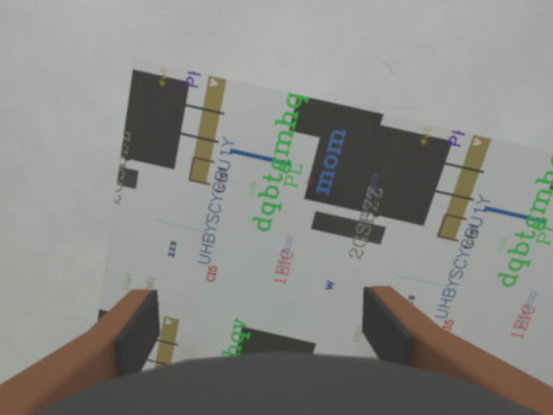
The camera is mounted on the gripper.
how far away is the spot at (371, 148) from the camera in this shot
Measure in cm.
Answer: Roughly 15.2 cm.
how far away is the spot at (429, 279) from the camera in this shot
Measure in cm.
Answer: Roughly 16.6 cm.
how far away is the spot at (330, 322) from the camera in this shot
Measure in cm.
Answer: Roughly 16.9 cm.
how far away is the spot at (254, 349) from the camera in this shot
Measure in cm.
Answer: Roughly 17.0 cm.
